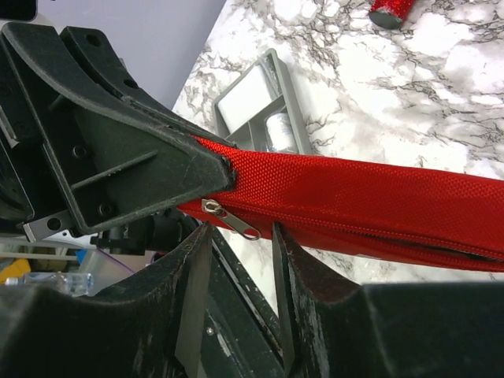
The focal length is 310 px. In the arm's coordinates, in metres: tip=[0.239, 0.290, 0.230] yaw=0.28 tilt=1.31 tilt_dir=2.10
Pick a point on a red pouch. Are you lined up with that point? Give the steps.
Red pouch: at (413, 216)
Spot straight below the gripper: (241, 231)
Offset right in the picture ≈ 0.074 m
Offset up in the picture ≈ -0.004 m
Picture right, in the arm's axes = (cos(yaw), sin(yaw)) = (cos(0.28), sin(0.28)) = (0.961, 0.276)
Picture up, in the arm's axes = (-sin(yaw), cos(yaw)) = (-0.276, 0.961)
Move = offset right × picture right + offset up × picture up = 0.074 × (0.961, 0.276) + (-0.004) × (-0.276, 0.961) = (0.072, 0.017) m
Goal = tip + move = (0.239, 0.290) + (0.072, 0.017) = (0.311, 0.307) m
Length of the move = √(0.072² + 0.017²) = 0.074 m
Lined up (within 0.02 m)? 0.074 ≥ 0.02, so no
